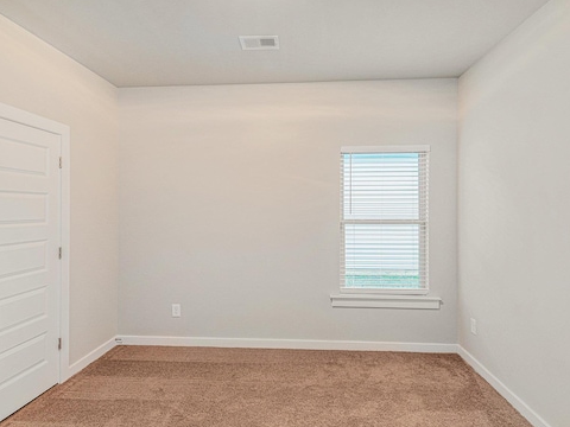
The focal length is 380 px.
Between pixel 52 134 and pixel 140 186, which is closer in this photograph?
pixel 52 134

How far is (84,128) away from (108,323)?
1.92 meters

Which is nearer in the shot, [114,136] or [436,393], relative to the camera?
[436,393]

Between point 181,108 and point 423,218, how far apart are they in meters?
2.71

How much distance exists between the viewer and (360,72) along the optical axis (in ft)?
11.7

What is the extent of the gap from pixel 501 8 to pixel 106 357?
4.25 metres

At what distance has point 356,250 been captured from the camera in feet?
12.6

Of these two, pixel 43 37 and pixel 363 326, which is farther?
pixel 363 326

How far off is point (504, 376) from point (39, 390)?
3.49 metres

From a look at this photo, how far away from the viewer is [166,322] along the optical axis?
3972 mm

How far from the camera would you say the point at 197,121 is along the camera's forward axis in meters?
3.93

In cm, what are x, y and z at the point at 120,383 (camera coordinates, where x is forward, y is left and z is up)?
(308, 133, -138)

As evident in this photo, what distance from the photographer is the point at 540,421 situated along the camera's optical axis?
2421mm

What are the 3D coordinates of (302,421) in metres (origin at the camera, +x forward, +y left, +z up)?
(2.54, -0.11, -1.38)

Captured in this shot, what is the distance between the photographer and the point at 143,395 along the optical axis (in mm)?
2875

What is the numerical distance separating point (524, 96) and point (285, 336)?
9.54 ft

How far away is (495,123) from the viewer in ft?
9.86

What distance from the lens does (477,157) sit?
3310 mm

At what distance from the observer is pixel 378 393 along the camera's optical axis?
2.94 meters

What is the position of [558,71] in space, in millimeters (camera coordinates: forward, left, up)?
(2265, -1609, 834)

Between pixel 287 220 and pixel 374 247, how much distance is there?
909 mm
